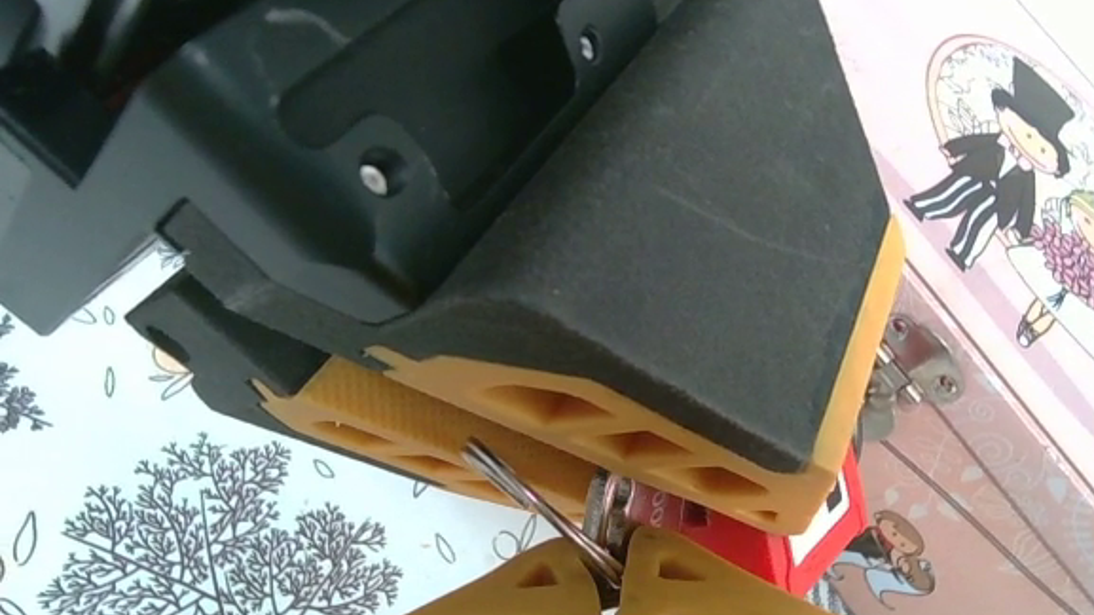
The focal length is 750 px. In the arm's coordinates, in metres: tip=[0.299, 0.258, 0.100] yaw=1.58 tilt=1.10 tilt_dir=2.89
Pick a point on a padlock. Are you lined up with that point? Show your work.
Padlock: at (835, 540)
Where the gripper would land, going straight down: (613, 580)
Error right in the picture: about 0.042 m
Error up in the picture: about 0.011 m
Picture right, in the arm's axes = (cos(yaw), sin(yaw)) = (cos(1.58), sin(1.58)) = (-0.009, 1.000)
Picture up, in the arm's axes = (-sin(yaw), cos(yaw)) = (-1.000, -0.009)
Move = error right * picture right + error up * picture up = 0.042 * (-0.009, 1.000) + 0.011 * (-1.000, -0.009) = (-0.011, 0.042) m
New position = tip + move = (0.299, 0.258) + (-0.011, 0.042) = (0.288, 0.300) m
Distance to move = sqrt((-0.011)^2 + 0.042^2) = 0.043 m
Lined up (within 0.02 m)? 0.043 >= 0.02, so no
